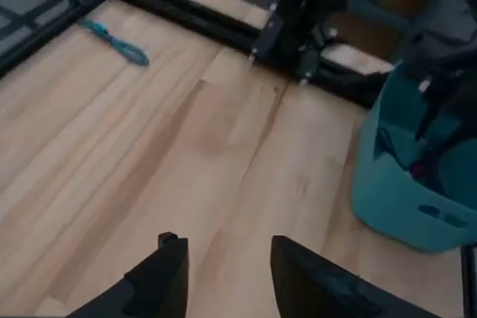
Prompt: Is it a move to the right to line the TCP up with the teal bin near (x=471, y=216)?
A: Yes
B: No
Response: A

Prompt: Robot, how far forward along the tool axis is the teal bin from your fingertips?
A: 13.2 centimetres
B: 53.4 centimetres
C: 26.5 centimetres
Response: C

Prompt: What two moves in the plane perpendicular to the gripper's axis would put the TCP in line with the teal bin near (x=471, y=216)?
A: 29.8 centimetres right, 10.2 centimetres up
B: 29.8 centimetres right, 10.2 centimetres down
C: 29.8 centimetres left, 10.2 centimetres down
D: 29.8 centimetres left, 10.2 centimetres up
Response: B

